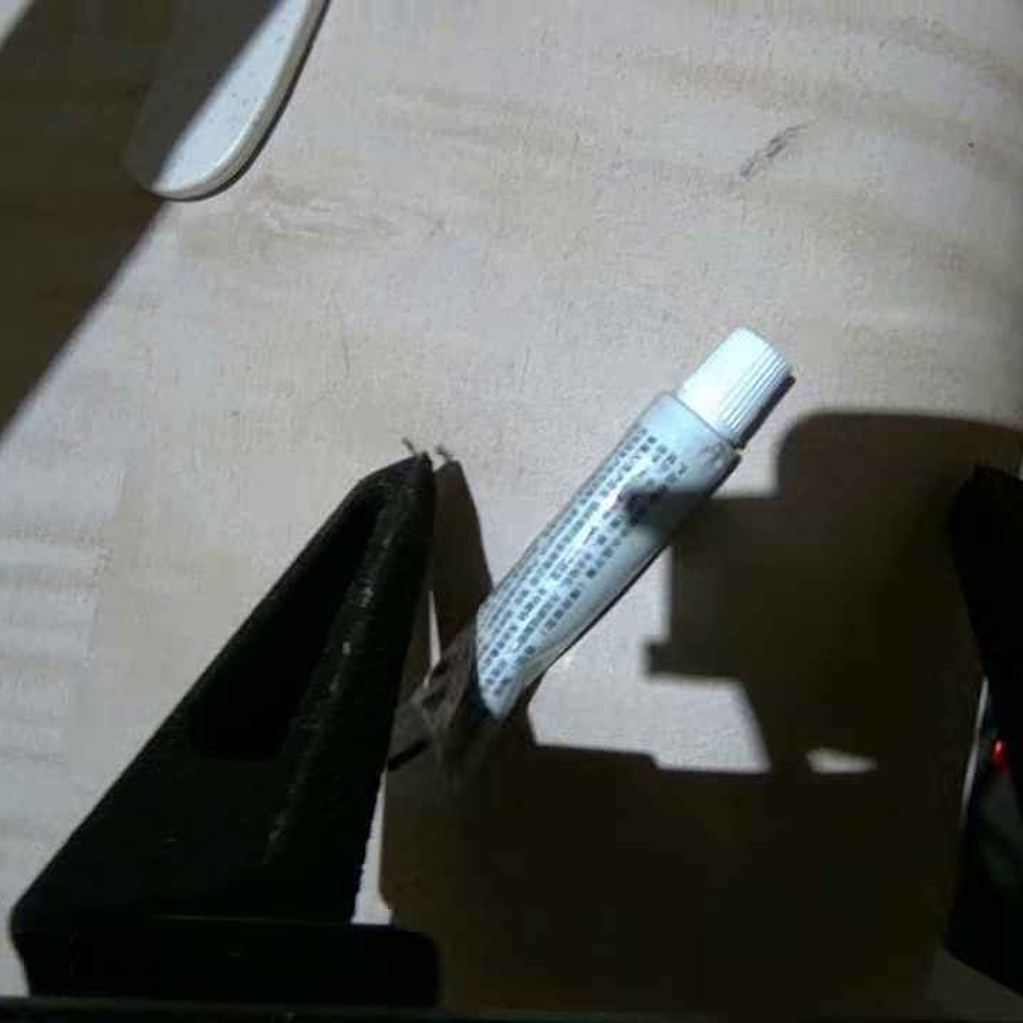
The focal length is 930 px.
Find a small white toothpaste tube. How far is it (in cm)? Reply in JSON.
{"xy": [615, 540], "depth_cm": 11.6}
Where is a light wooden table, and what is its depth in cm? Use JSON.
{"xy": [701, 186], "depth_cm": 12.7}
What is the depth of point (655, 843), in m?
0.122
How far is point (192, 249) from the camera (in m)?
0.143
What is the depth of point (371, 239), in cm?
13.7
